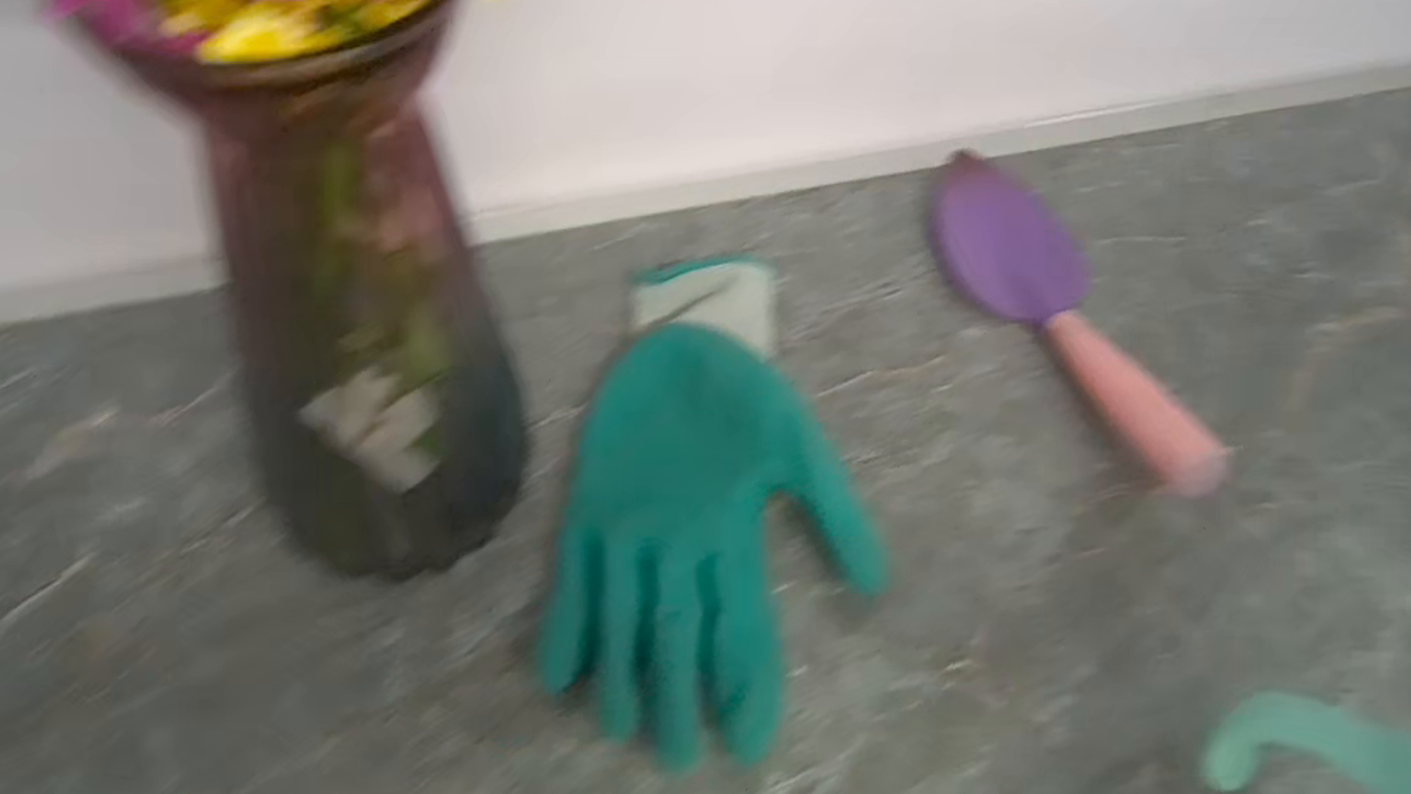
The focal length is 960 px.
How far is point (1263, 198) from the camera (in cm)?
55.0
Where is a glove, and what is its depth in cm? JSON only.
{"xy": [703, 434], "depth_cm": 39.5}
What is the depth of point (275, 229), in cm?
26.0
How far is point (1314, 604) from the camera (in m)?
0.39
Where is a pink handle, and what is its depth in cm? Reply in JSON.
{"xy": [1158, 429], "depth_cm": 40.1}
